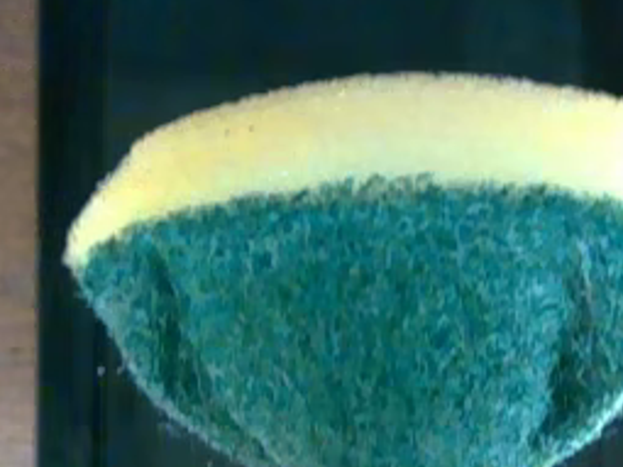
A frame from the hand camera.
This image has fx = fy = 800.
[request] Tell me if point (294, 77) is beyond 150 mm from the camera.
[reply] Yes
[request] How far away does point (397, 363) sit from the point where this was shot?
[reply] Around 65 mm
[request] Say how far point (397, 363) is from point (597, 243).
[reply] Around 19 mm
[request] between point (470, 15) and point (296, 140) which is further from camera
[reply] Point (470, 15)
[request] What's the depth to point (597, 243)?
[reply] Around 59 mm
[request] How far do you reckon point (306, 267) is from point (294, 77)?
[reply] Around 231 mm
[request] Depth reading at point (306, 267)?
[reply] Around 64 mm
